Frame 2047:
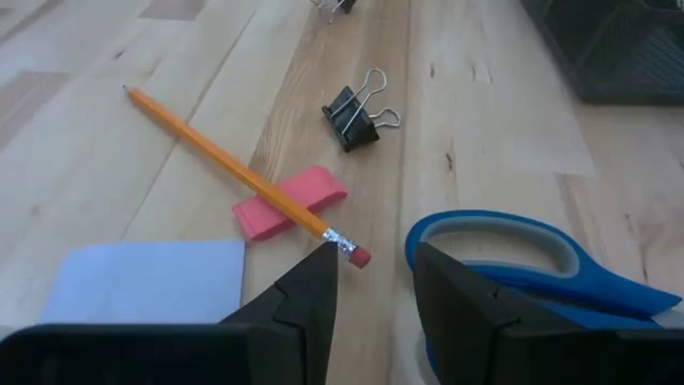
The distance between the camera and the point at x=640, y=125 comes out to 7.6 inches.
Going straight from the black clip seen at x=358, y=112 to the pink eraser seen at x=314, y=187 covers 1.9 inches.
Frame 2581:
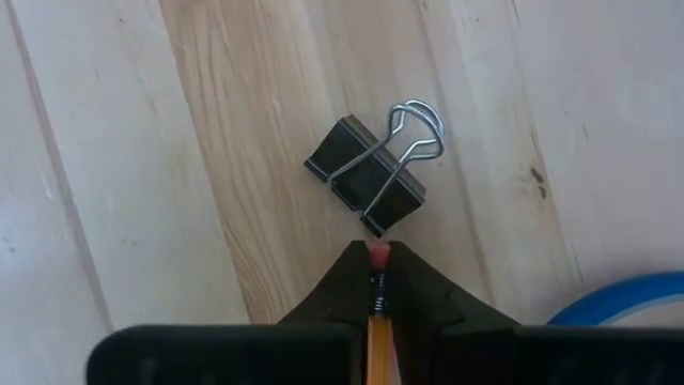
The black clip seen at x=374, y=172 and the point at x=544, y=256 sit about 2.5 inches from each other.
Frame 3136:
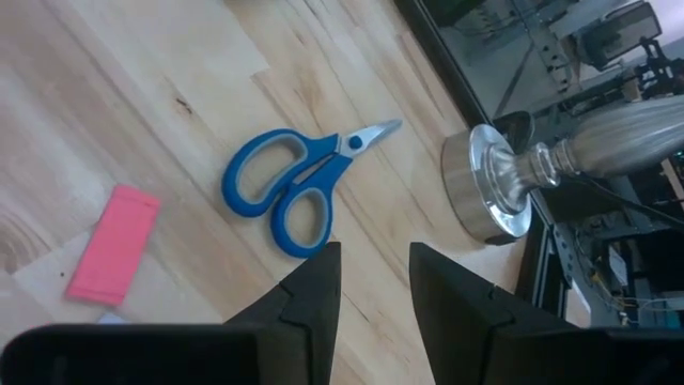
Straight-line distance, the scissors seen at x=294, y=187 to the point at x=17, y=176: 4.8 inches.
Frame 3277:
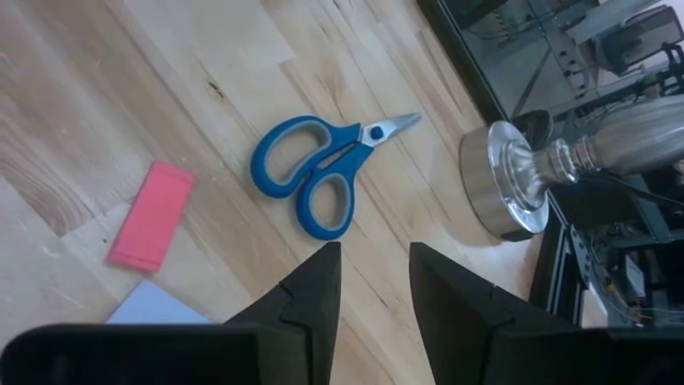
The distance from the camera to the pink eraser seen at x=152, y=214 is 5.9 inches.
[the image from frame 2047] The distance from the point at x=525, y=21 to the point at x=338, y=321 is 10.3 inches.
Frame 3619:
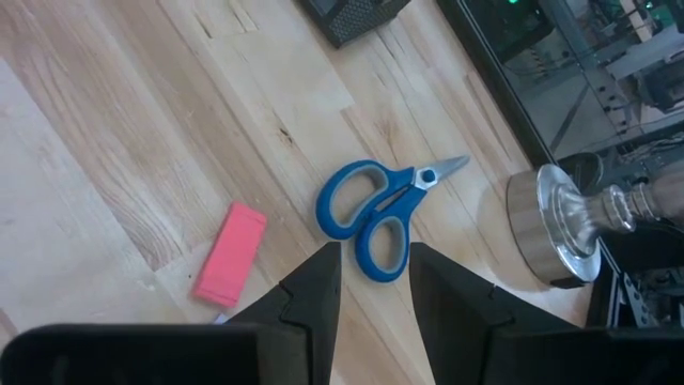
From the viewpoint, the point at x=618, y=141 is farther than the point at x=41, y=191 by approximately 124.0 inches.
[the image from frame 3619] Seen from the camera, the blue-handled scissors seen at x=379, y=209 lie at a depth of 9.1 inches.
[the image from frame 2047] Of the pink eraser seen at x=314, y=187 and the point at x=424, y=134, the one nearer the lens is the pink eraser seen at x=314, y=187.
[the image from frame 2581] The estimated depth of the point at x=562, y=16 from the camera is 4.2 inches.
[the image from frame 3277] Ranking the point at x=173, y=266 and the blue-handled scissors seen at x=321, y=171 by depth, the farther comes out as the blue-handled scissors seen at x=321, y=171.
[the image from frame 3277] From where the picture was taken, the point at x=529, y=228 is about 13.6 inches away.
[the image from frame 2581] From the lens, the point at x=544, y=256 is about 4.4 inches away.
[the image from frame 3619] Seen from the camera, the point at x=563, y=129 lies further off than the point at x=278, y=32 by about 119.2 inches.
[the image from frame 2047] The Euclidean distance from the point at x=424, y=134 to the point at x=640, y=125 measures 4.8 inches.
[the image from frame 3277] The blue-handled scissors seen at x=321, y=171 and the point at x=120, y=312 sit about 4.9 inches from each other.
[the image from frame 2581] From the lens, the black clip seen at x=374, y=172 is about 3.8 inches away.
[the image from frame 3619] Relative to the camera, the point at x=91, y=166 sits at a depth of 5.7 inches.
